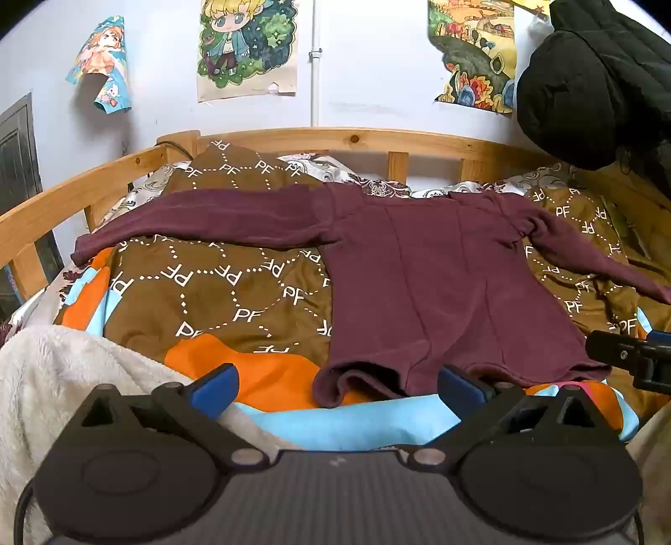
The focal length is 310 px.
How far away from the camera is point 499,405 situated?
78 mm

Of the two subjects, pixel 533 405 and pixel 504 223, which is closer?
pixel 533 405

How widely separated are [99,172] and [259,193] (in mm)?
300

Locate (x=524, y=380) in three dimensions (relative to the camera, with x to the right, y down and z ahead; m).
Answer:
(0.195, 0.095, 0.275)

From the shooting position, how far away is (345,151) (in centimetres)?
69.8

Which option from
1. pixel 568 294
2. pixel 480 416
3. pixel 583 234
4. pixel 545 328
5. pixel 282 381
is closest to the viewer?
pixel 480 416

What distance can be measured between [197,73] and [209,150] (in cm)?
34.1

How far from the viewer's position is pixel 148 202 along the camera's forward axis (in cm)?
40.1

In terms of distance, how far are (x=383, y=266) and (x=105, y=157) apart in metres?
0.89

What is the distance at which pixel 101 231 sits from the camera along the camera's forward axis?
0.35 meters

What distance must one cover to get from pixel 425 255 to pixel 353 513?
47.6 cm

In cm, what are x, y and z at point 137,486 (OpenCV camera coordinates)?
(-3.9, 3.8, 4.2)

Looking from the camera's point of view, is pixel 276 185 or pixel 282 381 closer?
pixel 282 381

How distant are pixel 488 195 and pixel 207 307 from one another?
0.58 metres

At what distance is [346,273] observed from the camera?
447 mm

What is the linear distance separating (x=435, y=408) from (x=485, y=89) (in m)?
0.82

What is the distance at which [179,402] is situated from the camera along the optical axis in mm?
78

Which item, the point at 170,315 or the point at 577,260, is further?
the point at 577,260

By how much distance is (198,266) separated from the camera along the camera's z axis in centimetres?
34.9

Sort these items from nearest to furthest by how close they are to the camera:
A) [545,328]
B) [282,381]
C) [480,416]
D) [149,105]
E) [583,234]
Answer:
[480,416], [282,381], [545,328], [583,234], [149,105]

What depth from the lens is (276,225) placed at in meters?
0.48

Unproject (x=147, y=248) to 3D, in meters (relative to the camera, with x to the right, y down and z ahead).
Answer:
(-0.234, -0.052, 0.328)

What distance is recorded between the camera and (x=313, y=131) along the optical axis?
2.151 feet
